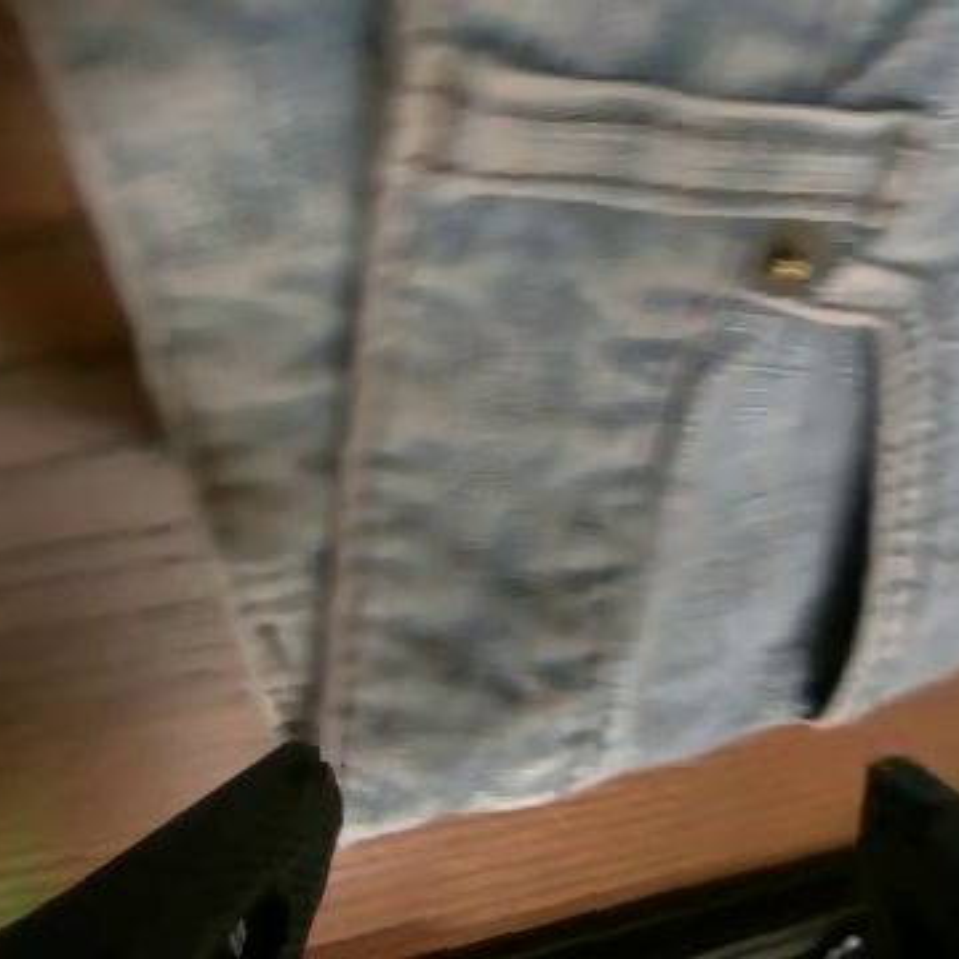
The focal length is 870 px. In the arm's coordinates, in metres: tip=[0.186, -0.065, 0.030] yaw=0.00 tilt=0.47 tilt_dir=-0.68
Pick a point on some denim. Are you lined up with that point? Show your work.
Denim: pixel (552, 448)
Where the gripper would land: (482, 511)
Offset right in the image ≈ 0.011 m
Offset up in the image ≈ 0.008 m
Image right, in the arm's axes = (cos(yaw), sin(yaw)) = (cos(0.00), sin(0.00)) = (1.000, 0.000)
Image up, in the arm's axes = (-sin(yaw), cos(yaw)) = (0.000, 1.000)
Move = offset right * image right + offset up * image up = 0.011 * (1.000, 0.000) + 0.008 * (0.000, 1.000) = (0.011, 0.008) m
Target = tip + move = (0.186, -0.065) + (0.011, 0.008) = (0.197, -0.057) m
Length of the move = sqrt(0.011^2 + 0.008^2) = 0.014 m
Lined up (within 0.02 m)? 0.014 < 0.02, so yes
